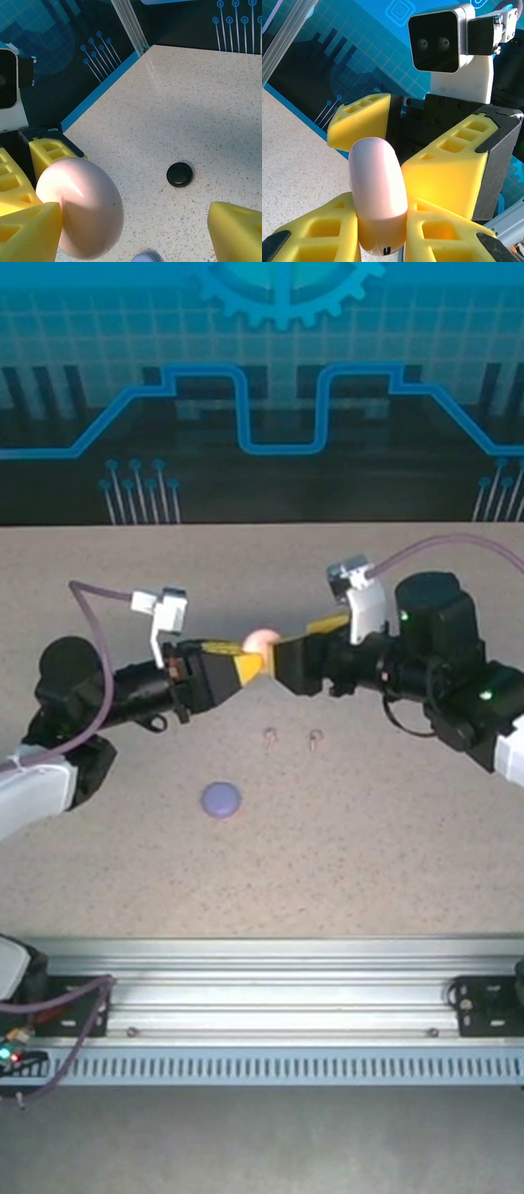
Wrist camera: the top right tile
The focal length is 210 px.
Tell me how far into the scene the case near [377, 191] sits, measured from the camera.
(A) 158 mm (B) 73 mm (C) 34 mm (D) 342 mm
B

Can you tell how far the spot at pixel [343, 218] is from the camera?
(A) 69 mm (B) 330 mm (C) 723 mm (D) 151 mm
A

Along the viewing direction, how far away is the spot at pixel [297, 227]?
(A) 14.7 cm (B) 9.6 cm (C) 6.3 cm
C

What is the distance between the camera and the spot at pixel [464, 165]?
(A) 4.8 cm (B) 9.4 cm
B

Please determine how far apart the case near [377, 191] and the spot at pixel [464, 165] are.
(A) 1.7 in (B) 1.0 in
A

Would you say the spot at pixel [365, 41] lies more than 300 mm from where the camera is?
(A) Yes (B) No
A

